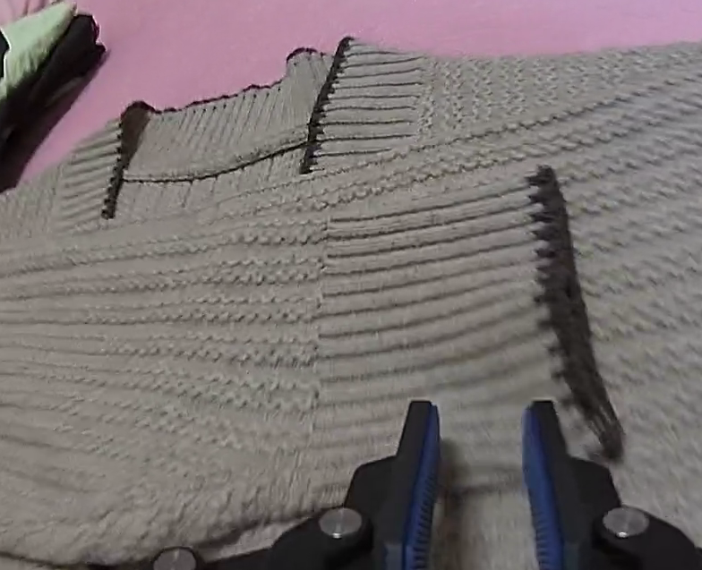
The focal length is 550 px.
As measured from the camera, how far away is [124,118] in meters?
0.293

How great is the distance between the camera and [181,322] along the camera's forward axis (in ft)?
0.629

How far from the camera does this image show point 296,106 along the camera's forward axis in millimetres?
247

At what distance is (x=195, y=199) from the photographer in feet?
0.816

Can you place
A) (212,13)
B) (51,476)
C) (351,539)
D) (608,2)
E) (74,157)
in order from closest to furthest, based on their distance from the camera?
1. (351,539)
2. (51,476)
3. (608,2)
4. (74,157)
5. (212,13)

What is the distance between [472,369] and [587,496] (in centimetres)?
6.0

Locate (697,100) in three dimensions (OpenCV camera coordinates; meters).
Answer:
(0.111, -0.062, 0.146)

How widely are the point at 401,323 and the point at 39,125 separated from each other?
15.75 inches

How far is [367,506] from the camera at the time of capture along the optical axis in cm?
8.9

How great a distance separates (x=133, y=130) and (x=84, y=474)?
7.89 inches

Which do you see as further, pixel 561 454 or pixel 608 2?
pixel 608 2

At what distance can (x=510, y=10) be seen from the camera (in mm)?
241

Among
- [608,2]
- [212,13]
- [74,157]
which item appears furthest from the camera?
[212,13]

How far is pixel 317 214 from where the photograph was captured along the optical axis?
0.630ft

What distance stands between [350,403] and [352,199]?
0.074 metres

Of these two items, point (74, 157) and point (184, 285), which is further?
point (74, 157)

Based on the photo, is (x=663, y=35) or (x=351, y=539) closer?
(x=351, y=539)

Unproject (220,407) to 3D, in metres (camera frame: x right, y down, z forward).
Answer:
(-0.042, 0.038, 0.168)

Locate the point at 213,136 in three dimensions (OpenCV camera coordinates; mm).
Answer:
(-73, -74, 268)

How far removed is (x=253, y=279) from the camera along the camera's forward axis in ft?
0.614

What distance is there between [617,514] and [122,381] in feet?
0.563

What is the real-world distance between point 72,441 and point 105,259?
0.261ft

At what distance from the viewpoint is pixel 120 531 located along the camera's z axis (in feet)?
0.480
